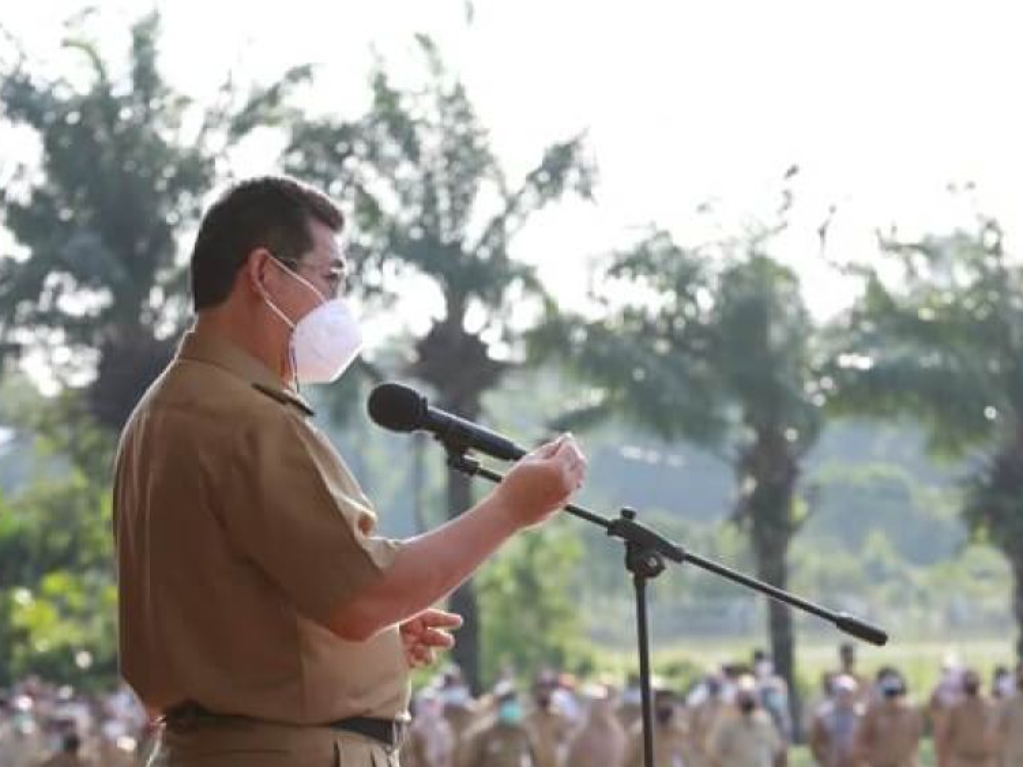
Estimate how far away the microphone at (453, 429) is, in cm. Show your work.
Opposite edges: (368, 396), (526, 452)
Real span across the view ≈ 25.9 cm
Apparent span = √((526 − 368)² + (452 − 396)²) = 168 px
Focal length ≈ 2930 px
Distance from the camera = focal length × real span ÷ apparent span = 2930 × 25.9 ÷ 168 = 451.7 cm
